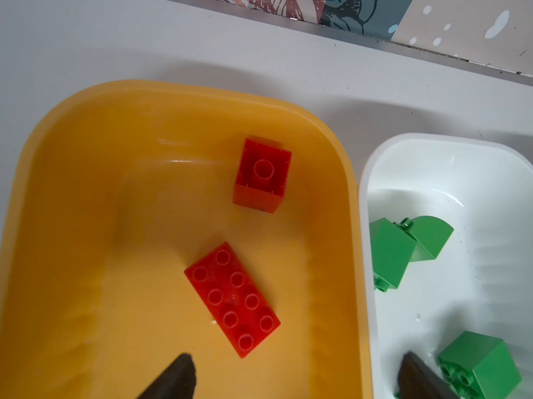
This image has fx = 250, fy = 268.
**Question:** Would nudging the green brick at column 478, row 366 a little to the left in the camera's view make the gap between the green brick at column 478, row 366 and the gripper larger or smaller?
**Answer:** Smaller

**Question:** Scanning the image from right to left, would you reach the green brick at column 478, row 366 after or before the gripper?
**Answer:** Before

